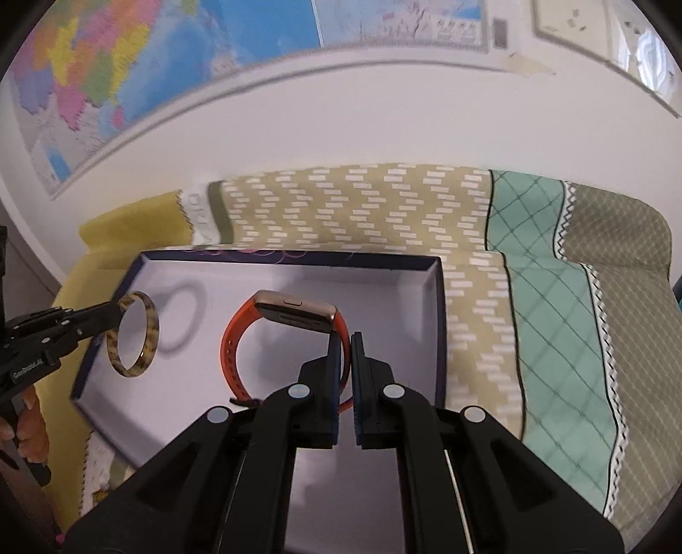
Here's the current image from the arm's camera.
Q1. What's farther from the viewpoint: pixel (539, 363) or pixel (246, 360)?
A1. pixel (246, 360)

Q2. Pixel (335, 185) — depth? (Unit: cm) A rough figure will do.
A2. 23 cm

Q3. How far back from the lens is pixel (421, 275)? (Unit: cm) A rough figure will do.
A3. 17 cm

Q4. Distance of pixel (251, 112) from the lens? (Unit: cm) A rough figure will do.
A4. 20 cm

